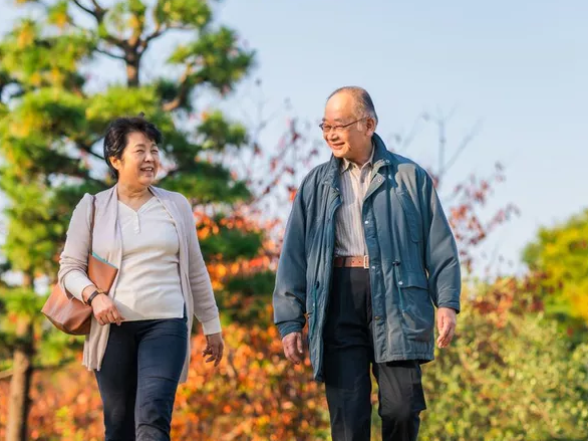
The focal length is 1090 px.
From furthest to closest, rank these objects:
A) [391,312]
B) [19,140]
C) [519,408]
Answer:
[519,408], [19,140], [391,312]

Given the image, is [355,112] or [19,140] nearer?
[355,112]

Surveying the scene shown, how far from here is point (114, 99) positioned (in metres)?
13.1

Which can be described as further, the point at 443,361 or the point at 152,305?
the point at 443,361

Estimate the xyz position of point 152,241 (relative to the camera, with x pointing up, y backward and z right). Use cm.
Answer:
(-10, -496, -64)

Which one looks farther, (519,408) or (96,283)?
(519,408)

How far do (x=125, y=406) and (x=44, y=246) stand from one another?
859 centimetres

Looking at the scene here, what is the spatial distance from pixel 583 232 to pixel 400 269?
24482mm

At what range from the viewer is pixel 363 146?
502 cm

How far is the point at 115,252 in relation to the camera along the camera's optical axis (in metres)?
4.97

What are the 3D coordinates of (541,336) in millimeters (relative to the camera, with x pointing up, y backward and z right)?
(-1790, -16801, 3838)

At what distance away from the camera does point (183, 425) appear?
1698cm

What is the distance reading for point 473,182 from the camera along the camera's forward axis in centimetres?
1816

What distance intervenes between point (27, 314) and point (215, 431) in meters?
4.74

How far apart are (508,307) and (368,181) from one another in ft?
42.7

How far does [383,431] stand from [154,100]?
905cm

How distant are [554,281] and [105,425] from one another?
68.3 ft

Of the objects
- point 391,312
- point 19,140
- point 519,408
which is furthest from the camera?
point 519,408

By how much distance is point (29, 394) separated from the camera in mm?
15240

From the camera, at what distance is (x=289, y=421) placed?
16.3 meters

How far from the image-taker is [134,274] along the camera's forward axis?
4.93 meters

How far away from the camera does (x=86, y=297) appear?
15.9ft

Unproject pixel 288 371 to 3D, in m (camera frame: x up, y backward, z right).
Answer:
(-2.25, -16.28, -0.08)
